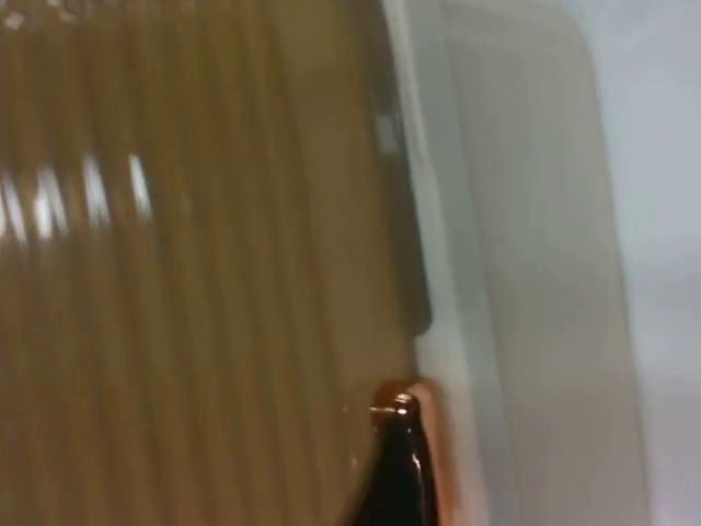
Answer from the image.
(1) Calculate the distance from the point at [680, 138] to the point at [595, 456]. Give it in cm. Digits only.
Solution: 12.3
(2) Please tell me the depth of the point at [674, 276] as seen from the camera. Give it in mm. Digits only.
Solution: 254
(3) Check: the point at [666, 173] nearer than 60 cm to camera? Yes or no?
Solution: yes
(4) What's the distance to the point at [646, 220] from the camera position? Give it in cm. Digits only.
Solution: 25.8
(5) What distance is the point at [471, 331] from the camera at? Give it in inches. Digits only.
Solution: 6.8
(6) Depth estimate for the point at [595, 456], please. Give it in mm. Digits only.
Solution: 263
